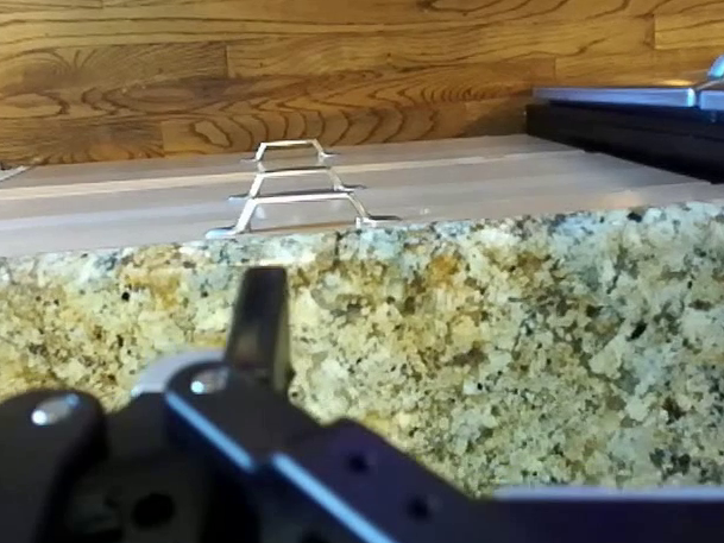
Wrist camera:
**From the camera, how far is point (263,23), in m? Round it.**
About 1.26 m.

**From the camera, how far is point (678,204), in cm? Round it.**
About 50 cm.

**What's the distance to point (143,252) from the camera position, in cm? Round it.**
About 46 cm.

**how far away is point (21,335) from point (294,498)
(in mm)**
About 408 mm.

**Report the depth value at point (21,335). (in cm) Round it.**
About 46 cm.

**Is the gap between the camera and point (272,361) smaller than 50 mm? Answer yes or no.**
No.

